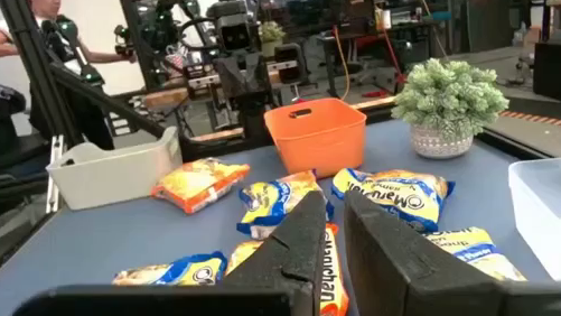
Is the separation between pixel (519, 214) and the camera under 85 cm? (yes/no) Yes.
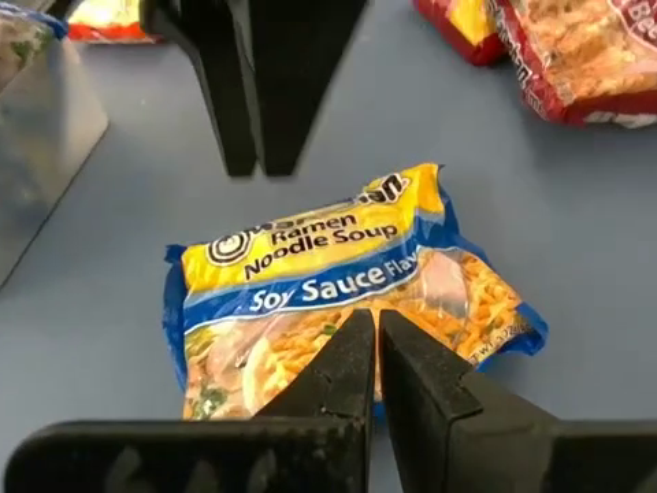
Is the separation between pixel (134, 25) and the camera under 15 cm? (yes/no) No.
